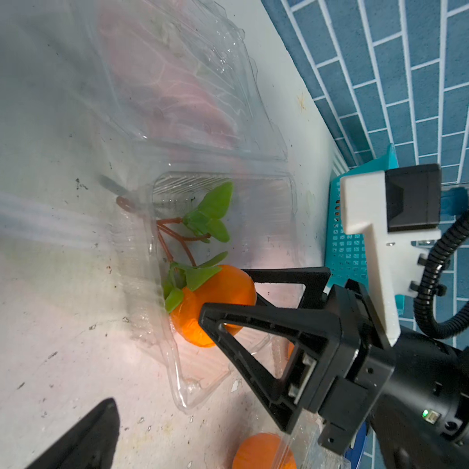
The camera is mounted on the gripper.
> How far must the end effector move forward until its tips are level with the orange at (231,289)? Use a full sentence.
The forward distance from the fingertips along the gripper's axis to the orange at (231,289) is 88 millimetres.
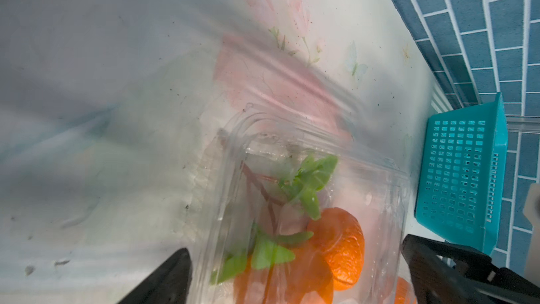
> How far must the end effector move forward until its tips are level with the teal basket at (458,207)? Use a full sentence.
The forward distance from the fingertips along the gripper's axis to the teal basket at (458,207) is 202 millimetres.
